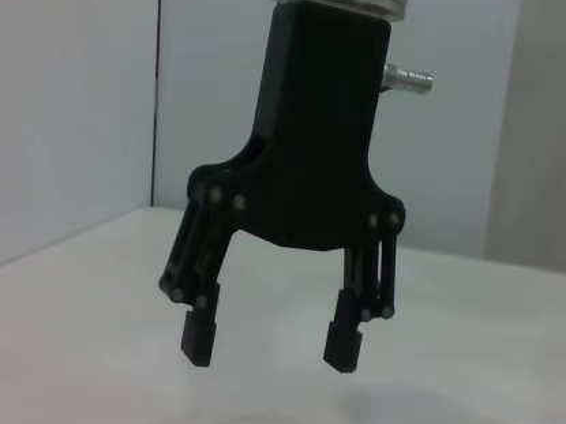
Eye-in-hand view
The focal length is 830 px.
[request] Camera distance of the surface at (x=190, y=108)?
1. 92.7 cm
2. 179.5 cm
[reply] 1
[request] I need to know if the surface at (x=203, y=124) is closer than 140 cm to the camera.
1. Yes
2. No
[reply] 1
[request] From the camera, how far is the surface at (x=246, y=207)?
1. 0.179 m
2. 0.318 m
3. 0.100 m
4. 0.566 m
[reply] 2
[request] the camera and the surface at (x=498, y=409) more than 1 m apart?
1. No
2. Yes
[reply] 1
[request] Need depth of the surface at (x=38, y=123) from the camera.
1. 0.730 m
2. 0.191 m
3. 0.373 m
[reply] 1
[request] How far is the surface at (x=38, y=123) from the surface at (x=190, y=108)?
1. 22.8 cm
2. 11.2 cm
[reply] 1
